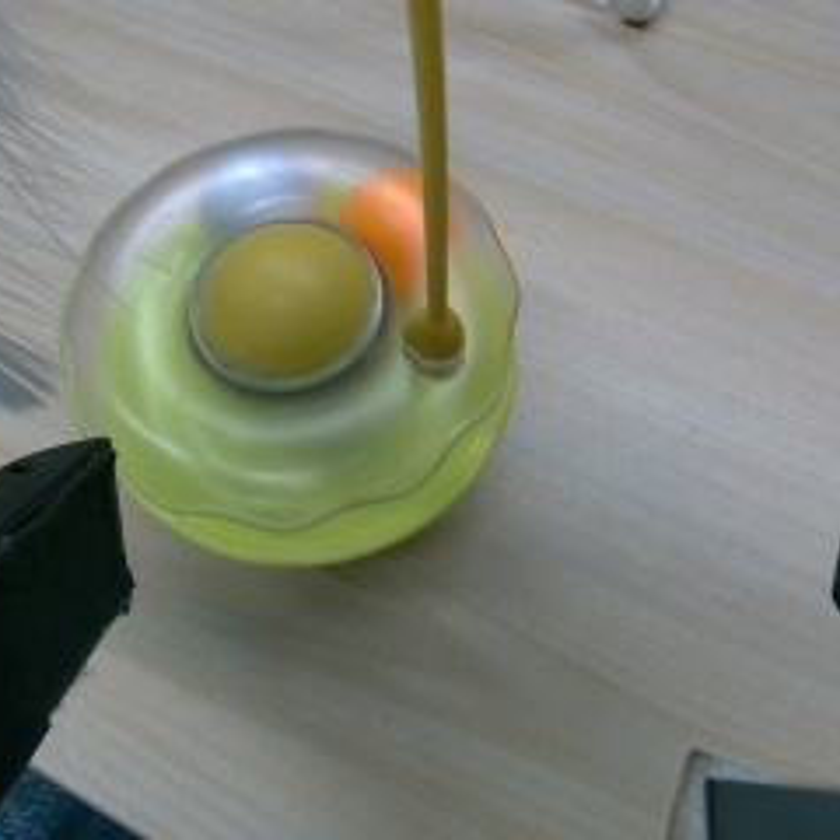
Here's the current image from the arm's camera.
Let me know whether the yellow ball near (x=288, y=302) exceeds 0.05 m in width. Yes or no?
No.

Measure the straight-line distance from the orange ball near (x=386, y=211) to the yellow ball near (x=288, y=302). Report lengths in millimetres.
Around 29 mm.

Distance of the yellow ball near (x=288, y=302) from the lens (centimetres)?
Roughly 13.1 cm.

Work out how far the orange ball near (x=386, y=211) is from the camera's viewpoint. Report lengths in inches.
The depth is 5.7 in.

